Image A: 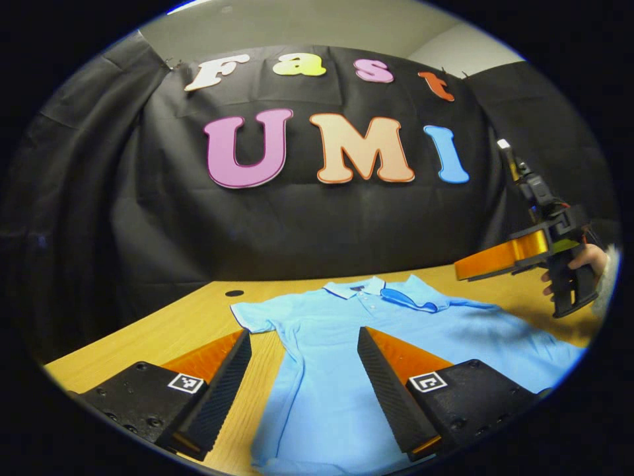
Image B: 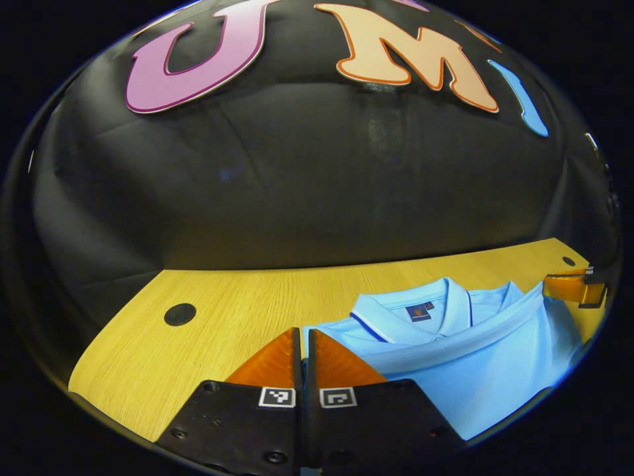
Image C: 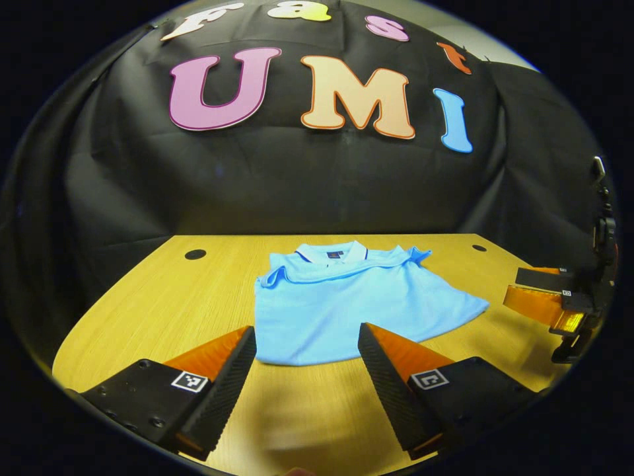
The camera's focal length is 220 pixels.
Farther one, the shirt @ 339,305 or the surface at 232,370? shirt @ 339,305
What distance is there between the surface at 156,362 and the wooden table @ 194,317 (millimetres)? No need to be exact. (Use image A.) 167
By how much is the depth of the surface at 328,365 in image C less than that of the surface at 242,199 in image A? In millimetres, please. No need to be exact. 430
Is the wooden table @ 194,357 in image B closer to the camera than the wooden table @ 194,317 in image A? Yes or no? yes
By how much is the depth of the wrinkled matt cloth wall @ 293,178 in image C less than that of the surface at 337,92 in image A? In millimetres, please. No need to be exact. 90
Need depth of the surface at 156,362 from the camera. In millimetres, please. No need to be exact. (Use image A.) 164
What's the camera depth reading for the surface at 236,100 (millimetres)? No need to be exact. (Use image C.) 389
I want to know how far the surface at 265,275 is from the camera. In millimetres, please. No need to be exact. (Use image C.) 346
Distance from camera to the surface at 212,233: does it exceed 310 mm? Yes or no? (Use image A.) yes
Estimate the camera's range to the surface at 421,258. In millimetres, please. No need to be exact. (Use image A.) 669
